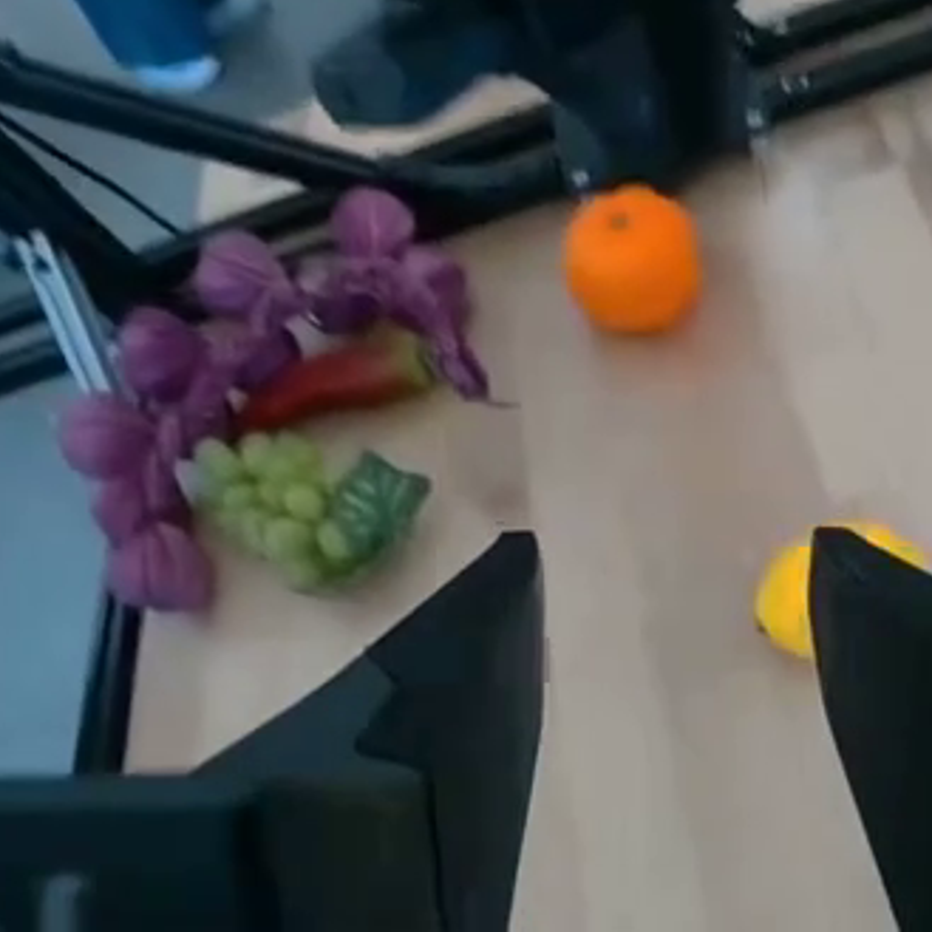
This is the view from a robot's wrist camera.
Question: My camera shows the yellow fruit at (x=780, y=604); should I move up or down in this frame to point straight at it? Tell me briefly.
Answer: Camera frame says down.

